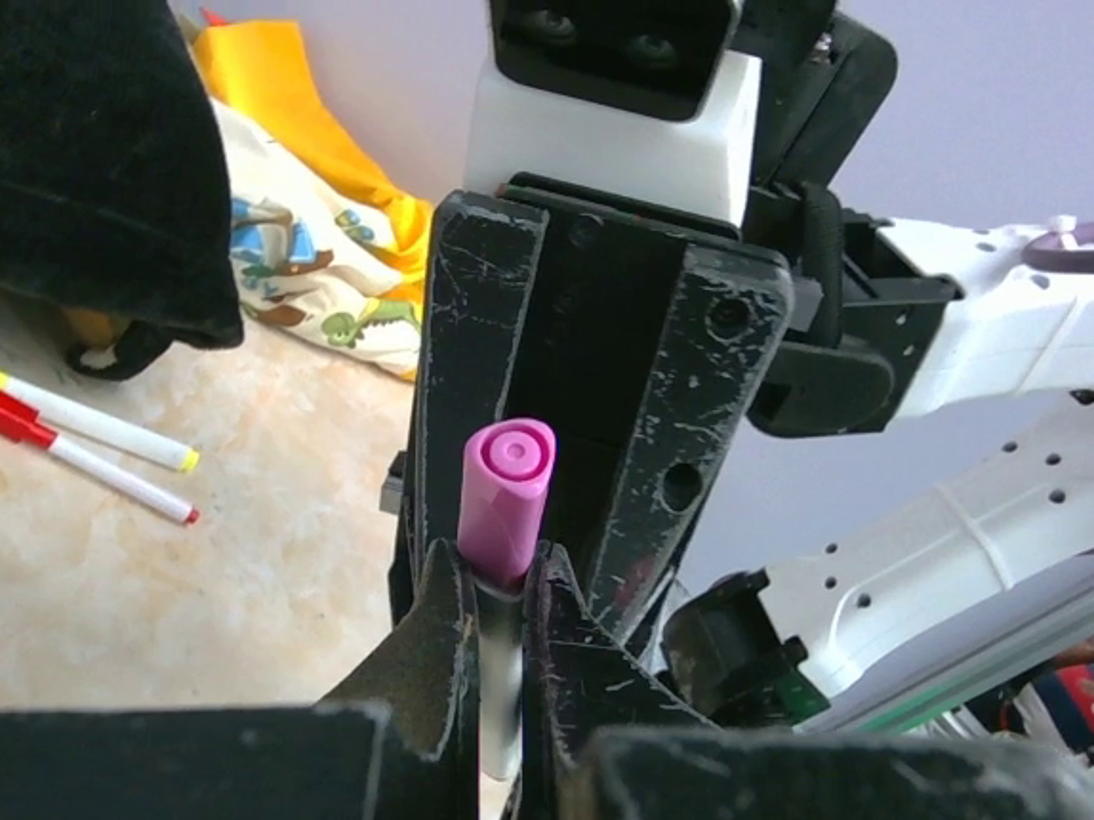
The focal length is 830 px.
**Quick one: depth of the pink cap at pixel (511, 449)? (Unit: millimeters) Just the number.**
114

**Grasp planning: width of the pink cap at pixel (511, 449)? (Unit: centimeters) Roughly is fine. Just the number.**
1

